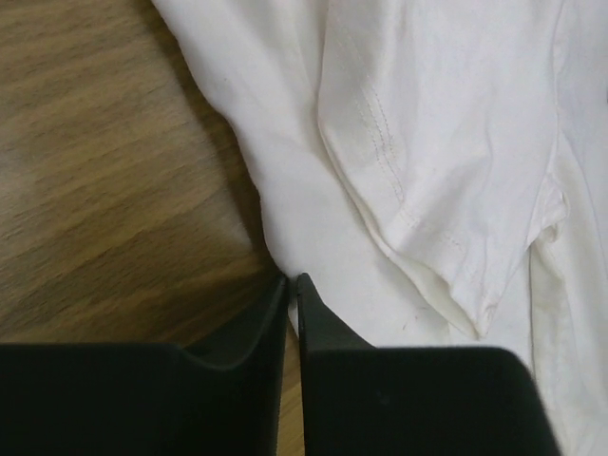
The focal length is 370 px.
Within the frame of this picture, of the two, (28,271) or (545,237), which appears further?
(545,237)

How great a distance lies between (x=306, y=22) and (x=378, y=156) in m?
0.057

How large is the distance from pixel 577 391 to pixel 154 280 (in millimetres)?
372

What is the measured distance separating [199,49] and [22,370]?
0.106m

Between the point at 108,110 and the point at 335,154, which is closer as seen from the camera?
the point at 108,110

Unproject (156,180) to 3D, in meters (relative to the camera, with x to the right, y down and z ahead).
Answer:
(-0.048, -0.017, 0.119)

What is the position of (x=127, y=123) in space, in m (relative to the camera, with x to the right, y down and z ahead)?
(-0.054, -0.033, 0.112)

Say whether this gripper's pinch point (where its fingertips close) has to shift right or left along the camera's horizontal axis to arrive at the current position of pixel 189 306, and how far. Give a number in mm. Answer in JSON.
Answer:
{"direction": "left", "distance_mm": 36}

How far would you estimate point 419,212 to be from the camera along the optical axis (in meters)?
0.172

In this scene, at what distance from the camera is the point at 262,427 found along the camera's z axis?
75mm

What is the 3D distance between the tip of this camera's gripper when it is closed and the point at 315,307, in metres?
0.046

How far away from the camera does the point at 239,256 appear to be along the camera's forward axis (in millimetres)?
140

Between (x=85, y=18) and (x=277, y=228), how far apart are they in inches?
3.38

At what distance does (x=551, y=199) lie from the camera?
229 millimetres

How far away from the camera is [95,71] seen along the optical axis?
105 millimetres

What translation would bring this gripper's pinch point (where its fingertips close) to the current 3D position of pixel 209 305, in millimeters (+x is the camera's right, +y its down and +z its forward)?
(-30, 8, -11)

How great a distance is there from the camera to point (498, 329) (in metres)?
0.243

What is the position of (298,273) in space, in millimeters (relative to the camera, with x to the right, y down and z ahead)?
(-3, 16, 150)

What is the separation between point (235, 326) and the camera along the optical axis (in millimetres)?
91

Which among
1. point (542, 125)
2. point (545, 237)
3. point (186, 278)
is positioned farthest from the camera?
point (545, 237)

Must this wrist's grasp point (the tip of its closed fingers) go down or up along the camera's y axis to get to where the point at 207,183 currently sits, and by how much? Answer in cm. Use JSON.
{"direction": "up", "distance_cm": 3.5}

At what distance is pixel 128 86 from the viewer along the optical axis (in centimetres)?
11.0

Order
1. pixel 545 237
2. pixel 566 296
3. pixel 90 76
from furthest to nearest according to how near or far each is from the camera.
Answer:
pixel 566 296
pixel 545 237
pixel 90 76

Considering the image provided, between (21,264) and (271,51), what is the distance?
10.2 cm

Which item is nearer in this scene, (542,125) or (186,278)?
(186,278)

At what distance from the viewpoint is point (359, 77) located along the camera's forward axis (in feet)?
0.457

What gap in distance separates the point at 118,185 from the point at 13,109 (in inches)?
1.24
